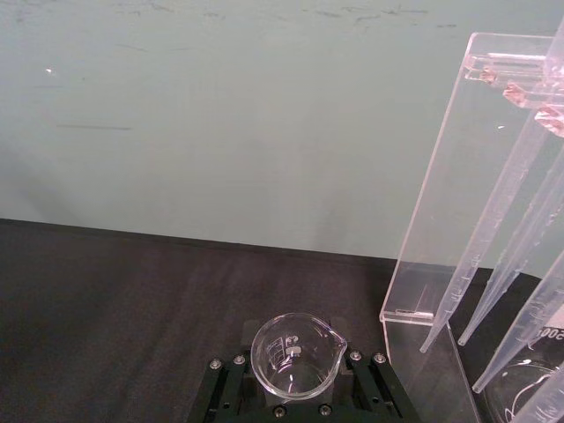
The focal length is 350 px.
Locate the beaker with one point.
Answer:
(295, 348)

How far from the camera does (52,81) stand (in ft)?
1.741

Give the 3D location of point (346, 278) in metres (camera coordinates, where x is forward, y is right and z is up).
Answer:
(0.279, 0.053, -0.054)

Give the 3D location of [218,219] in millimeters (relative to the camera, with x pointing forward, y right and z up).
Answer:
(667, -119, -14)

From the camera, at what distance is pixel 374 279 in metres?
0.280

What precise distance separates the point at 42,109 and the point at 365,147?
0.525 m

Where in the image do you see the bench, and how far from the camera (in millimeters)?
(115,300), 258 millimeters

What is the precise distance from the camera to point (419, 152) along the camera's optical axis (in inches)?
20.81

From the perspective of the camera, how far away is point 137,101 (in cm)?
53.6

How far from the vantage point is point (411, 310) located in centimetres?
24.8

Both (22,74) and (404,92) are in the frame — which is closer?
(404,92)

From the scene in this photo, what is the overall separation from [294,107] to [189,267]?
1.038ft

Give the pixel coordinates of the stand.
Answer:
[441,203]

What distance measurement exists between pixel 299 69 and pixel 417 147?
0.697 feet

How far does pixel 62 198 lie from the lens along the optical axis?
2.212ft

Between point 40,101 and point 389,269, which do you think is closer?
point 389,269

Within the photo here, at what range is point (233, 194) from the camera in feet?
2.051

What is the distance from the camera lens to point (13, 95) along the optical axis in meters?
0.552

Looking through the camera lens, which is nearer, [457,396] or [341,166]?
[457,396]
